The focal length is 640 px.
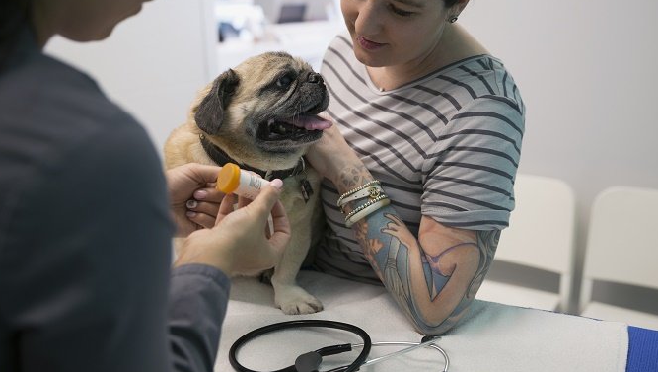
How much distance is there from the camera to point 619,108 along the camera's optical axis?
7.41 feet

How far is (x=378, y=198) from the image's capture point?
115cm

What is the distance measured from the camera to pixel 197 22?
2.73m

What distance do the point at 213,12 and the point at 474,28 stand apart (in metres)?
1.12

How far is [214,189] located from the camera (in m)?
1.07

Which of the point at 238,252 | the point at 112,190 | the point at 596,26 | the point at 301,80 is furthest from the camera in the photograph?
the point at 596,26

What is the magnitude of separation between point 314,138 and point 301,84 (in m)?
0.15

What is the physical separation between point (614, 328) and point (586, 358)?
0.12 m

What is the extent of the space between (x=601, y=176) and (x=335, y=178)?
1.51 meters

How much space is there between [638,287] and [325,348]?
5.86 feet

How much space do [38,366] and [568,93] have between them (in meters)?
2.22

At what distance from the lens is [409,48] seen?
1.15 metres

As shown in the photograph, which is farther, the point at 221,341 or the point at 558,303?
the point at 558,303

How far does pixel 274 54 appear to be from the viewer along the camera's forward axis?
4.81ft

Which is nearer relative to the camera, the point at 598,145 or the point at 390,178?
the point at 390,178

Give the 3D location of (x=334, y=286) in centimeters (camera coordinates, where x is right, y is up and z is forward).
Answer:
(1, -21, 132)

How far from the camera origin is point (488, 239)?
3.67ft

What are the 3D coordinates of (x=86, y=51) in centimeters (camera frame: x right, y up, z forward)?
(-87, 48, 229)

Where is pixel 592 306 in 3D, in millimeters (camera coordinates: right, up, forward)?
(922, -421, 2251)

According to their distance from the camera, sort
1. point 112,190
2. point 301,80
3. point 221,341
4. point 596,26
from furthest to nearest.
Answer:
point 596,26, point 301,80, point 221,341, point 112,190

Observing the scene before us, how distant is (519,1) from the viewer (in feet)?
7.69

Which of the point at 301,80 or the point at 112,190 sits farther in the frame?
the point at 301,80

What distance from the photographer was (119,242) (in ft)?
1.39
